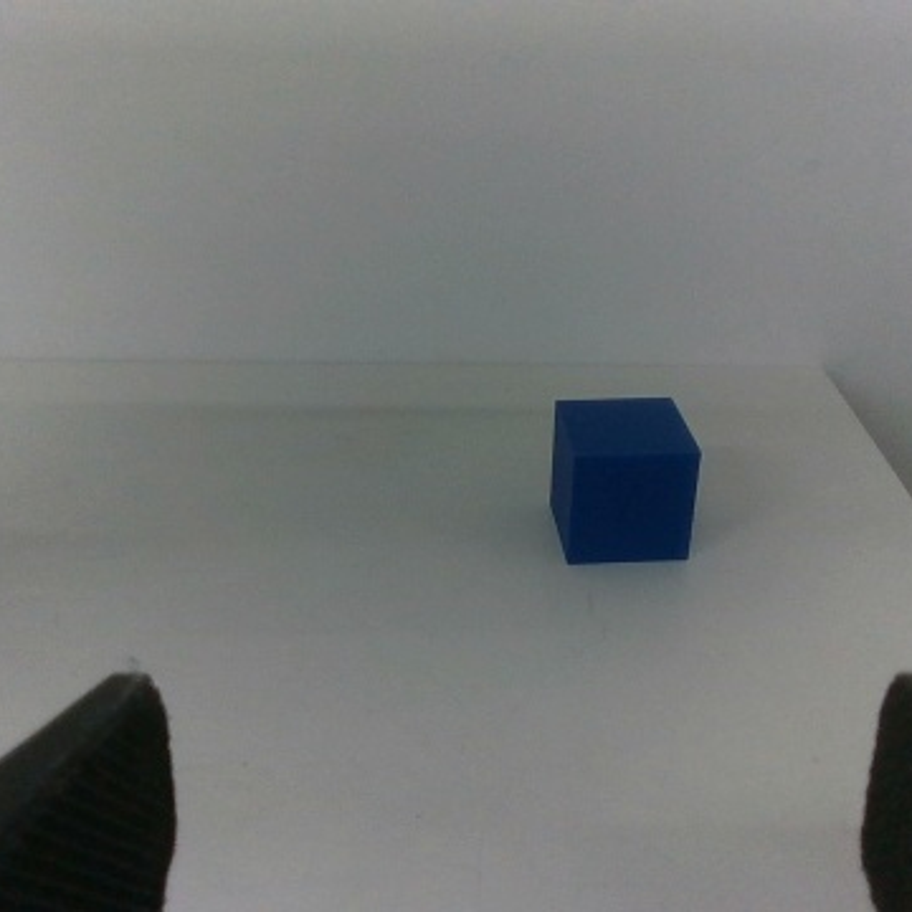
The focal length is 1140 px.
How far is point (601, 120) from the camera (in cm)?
59.4
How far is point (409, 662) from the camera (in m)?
0.41
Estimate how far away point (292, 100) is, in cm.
58.7
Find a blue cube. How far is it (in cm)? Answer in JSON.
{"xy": [627, 454], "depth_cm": 44.8}
